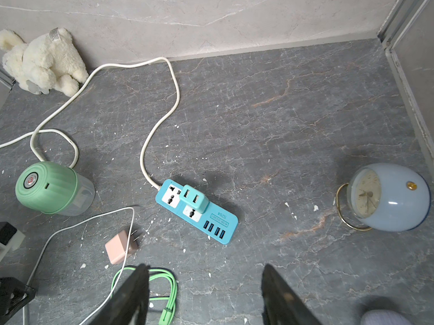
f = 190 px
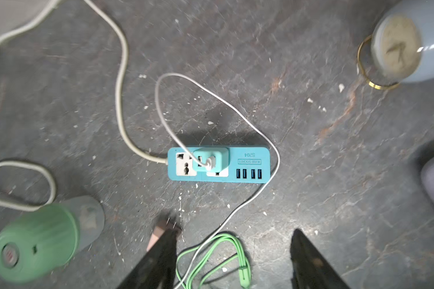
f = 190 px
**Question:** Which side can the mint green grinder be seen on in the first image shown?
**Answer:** left

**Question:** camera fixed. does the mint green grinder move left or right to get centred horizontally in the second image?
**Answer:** right

